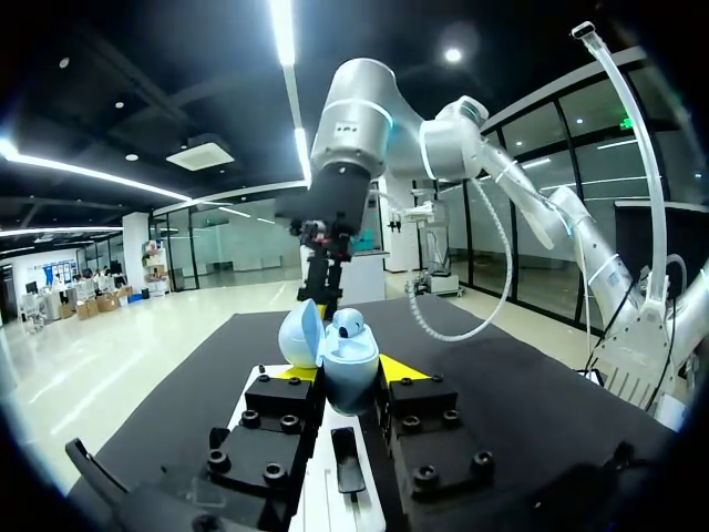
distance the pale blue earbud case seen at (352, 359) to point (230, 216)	5.5 m.
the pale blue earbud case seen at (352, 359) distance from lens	0.1 m.
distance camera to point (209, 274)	4.6 m.
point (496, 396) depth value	0.2 m.
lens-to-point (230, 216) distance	4.7 m.
